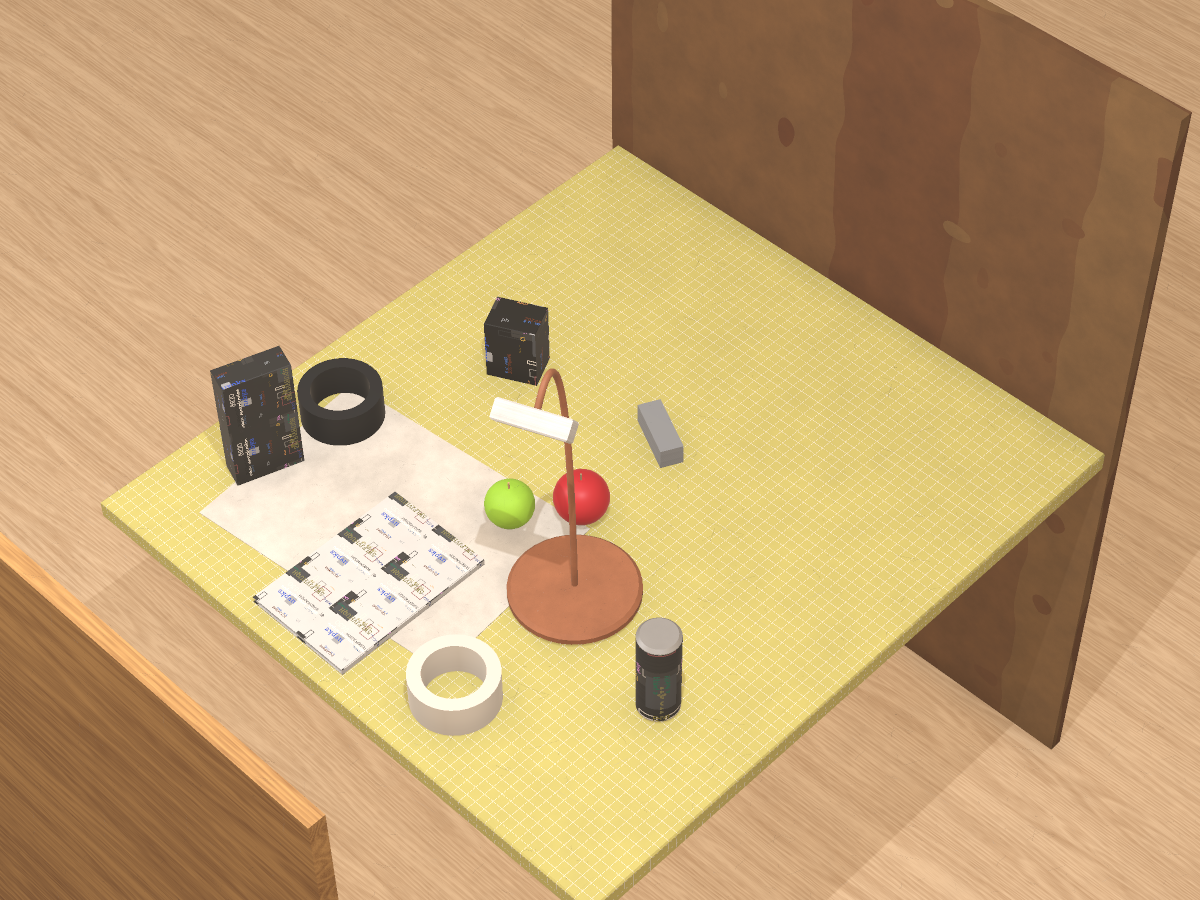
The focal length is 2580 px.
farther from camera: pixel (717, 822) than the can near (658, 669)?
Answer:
yes
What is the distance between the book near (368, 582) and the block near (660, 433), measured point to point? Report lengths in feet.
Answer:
1.4 ft
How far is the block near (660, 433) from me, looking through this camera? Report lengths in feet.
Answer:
10.6 ft
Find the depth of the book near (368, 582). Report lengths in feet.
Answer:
10.2 ft
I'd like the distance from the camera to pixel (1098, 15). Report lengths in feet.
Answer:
15.8 ft
